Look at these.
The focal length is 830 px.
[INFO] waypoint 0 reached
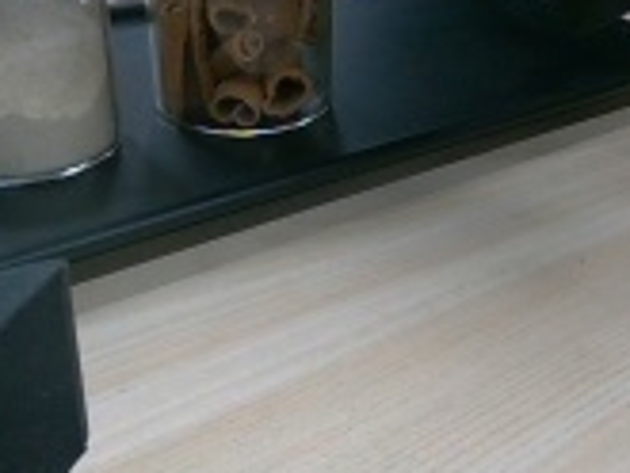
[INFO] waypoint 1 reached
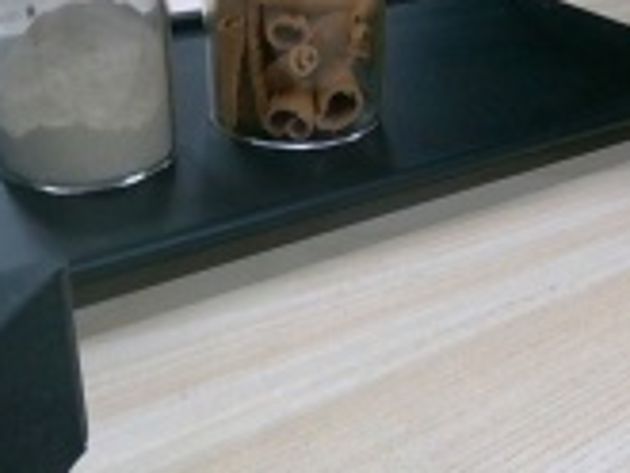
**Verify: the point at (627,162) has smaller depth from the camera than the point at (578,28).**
yes

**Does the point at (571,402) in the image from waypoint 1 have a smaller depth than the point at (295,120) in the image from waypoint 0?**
yes

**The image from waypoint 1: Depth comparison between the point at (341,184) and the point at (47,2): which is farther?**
point at (341,184)

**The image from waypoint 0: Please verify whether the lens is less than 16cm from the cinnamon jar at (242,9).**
no

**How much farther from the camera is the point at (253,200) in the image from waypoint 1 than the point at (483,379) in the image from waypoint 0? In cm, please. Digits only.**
7.5

